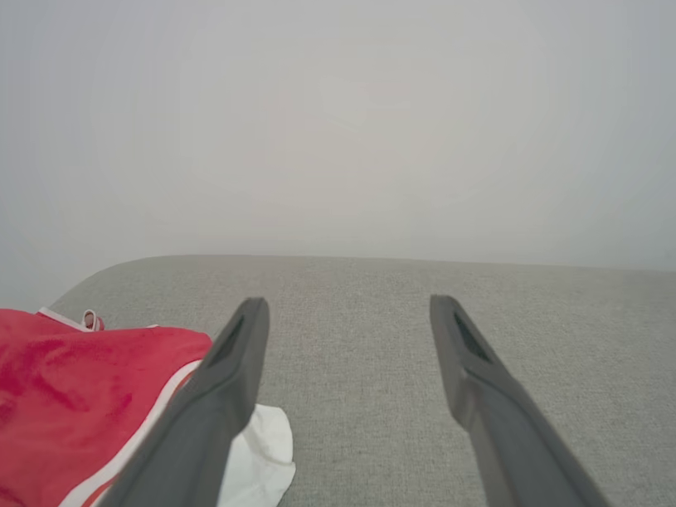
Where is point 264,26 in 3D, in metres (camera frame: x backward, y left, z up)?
(-0.523, 0.097, 0.298)

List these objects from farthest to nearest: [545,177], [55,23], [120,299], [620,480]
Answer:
[545,177] → [55,23] → [120,299] → [620,480]

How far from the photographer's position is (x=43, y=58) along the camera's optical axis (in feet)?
1.74

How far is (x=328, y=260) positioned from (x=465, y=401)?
38.7cm

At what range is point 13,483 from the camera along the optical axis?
8.08 inches

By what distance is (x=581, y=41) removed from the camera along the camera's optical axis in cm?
54.1

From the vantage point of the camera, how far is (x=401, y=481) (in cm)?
23.8

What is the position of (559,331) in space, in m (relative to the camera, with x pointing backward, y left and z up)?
(-0.327, -0.182, -0.064)

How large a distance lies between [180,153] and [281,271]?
0.28m

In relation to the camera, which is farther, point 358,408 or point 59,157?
point 59,157

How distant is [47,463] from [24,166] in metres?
0.54

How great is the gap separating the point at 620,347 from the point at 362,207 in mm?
411

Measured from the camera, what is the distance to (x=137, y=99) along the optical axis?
1.835 ft

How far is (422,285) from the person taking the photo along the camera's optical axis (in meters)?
0.40

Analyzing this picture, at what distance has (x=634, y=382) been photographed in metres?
0.28

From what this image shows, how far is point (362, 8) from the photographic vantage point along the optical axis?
518 mm

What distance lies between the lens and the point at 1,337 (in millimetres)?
284

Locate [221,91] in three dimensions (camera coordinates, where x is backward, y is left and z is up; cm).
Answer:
(-55.8, 16.0, 22.3)

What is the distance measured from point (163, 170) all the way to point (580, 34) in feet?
2.06

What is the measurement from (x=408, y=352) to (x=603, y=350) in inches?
6.00

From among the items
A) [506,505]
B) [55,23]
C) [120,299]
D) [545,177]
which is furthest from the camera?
[545,177]

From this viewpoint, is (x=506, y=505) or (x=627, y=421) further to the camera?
(x=627, y=421)

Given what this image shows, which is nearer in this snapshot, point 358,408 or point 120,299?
point 358,408
